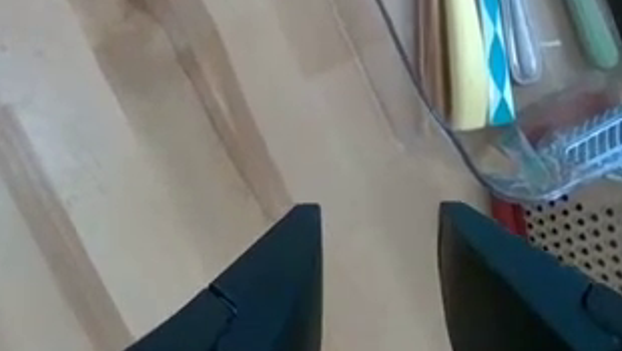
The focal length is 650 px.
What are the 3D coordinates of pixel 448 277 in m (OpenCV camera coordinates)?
(0.021, 0.015, 0.100)

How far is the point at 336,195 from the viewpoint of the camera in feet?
1.131

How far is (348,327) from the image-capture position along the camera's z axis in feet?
1.154

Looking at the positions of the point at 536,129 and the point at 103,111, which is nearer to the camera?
the point at 103,111

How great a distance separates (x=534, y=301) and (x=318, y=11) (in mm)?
282

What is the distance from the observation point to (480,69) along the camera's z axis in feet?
1.103

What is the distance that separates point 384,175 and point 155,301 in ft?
0.436

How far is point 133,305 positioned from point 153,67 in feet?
0.385

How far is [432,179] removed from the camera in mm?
355

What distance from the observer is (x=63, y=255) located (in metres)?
0.319

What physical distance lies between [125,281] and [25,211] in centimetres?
5.8

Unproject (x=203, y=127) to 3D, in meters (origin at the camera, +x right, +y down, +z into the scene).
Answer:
(-0.053, -0.024, 0.328)

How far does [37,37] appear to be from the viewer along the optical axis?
0.308m

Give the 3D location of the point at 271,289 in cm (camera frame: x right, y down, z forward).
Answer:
(-0.4, 1.3, 7.5)

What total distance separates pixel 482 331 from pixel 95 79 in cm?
26.9

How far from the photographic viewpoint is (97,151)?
318 mm

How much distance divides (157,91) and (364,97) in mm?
106

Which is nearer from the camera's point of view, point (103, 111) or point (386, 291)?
point (103, 111)

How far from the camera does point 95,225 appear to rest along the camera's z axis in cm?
32.1

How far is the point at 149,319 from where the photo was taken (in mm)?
330
